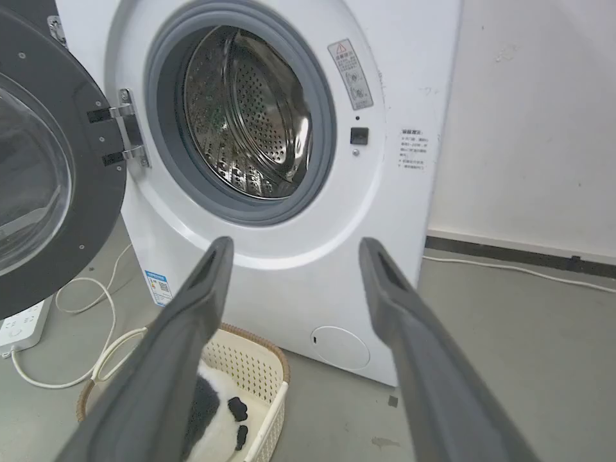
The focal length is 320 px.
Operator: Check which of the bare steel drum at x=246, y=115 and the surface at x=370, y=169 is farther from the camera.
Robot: The bare steel drum at x=246, y=115, by depth.
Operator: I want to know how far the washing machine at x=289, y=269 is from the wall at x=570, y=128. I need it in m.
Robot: Best guess: 0.743 meters.
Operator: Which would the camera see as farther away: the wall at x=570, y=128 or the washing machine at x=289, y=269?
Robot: The wall is the more distant one.
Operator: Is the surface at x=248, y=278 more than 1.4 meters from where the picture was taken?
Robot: No
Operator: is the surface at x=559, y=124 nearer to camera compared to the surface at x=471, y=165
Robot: Yes
